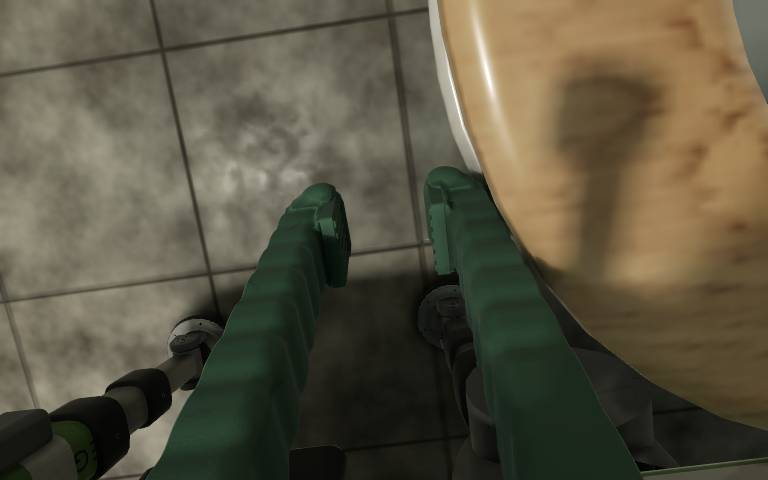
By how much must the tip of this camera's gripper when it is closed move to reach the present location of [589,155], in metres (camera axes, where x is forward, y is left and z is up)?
(-0.090, -0.060, 0.015)

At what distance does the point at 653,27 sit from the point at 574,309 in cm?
8.8

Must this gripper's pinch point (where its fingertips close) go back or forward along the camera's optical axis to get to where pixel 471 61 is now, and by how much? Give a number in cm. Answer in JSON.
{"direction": "back", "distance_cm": 9.5}

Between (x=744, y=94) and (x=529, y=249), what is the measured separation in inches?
3.29

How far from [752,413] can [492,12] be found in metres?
0.167

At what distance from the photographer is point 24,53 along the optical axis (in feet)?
2.064

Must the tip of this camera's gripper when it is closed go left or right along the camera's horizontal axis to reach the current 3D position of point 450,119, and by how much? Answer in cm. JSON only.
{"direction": "right", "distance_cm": 3.2}

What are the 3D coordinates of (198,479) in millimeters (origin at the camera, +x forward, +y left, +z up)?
(82, 32, -41)

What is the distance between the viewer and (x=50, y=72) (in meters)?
0.633

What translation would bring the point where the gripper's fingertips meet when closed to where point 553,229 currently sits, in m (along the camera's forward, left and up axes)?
(-0.086, -0.051, -0.007)

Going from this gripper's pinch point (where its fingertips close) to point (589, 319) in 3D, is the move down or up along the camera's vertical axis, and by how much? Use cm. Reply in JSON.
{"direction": "down", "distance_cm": 3.6}

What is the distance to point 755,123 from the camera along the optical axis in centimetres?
15.4

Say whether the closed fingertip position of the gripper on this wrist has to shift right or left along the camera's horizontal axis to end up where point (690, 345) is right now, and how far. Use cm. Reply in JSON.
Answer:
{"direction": "right", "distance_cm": 10.1}

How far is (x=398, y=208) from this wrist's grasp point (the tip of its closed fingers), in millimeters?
427

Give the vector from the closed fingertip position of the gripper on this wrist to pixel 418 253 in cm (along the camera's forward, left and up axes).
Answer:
(43.7, -4.7, -2.9)

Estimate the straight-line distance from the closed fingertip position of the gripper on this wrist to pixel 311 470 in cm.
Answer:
16.8

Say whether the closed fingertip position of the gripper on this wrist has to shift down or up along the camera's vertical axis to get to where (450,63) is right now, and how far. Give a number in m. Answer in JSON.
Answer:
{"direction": "up", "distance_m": 0.043}

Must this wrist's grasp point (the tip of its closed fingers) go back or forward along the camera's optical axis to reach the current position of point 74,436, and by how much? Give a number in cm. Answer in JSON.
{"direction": "forward", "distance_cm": 16.4}

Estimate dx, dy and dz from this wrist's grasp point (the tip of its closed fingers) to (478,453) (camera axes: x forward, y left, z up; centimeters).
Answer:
(1.6, -4.8, -12.1)

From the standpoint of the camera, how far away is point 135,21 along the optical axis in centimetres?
62.0
